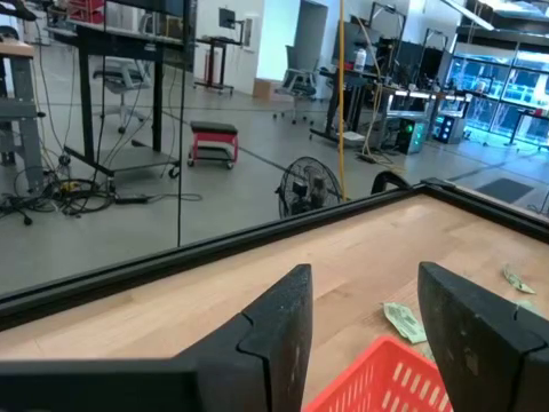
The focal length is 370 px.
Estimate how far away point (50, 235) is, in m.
1.87
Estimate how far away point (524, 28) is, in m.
4.93
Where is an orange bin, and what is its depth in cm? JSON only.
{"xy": [390, 381], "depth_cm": 26.1}
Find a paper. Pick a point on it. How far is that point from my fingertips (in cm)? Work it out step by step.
Where the fingertips would meet: at (363, 274), depth ≈ 11.0 cm
Paper: at (398, 313), depth ≈ 38.7 cm
Ahead = object depth - fingertip depth = 38.7 - 11.0 = 27.7 cm
Right of the fingertips ≈ 6.3 cm
Down from the fingertips ≈ 8.9 cm
Total distance = √(ahead² + right² + down²) = √(27.7² + 6.3² + 8.9²) = 29.8 cm
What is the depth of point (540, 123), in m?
5.18
